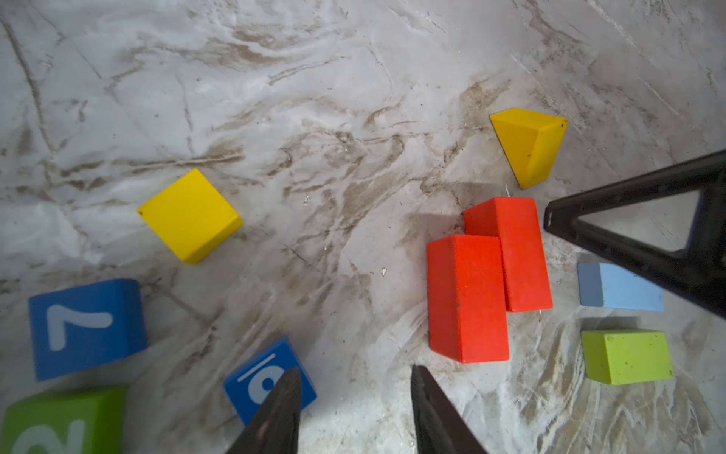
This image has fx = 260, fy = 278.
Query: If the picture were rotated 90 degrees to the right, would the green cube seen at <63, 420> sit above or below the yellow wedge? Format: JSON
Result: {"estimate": "above"}
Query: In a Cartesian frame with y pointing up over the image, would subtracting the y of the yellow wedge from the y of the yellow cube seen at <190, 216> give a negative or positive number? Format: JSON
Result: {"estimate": "negative"}
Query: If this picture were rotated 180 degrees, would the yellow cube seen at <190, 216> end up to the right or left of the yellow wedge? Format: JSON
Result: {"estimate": "right"}
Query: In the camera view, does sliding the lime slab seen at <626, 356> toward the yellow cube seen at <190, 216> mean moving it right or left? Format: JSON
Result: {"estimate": "left"}
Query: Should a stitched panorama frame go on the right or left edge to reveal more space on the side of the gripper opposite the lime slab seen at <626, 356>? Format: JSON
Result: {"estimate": "left"}
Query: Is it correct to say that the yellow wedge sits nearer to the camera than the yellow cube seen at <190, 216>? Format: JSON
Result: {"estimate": "no"}
